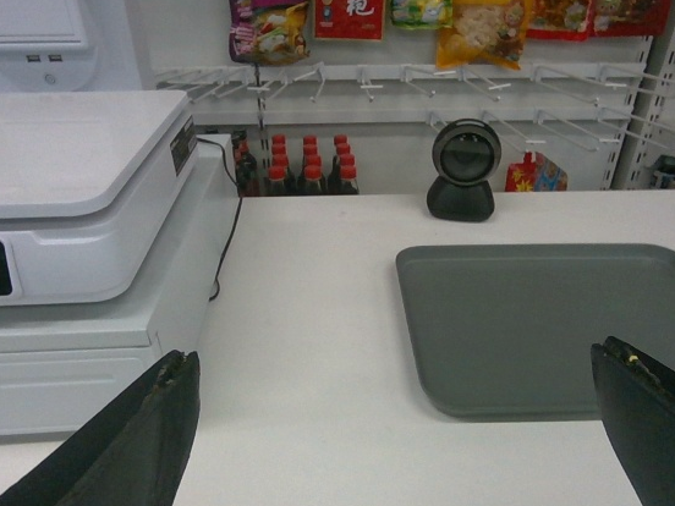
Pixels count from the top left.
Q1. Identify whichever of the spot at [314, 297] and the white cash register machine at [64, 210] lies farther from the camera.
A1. the spot at [314, 297]

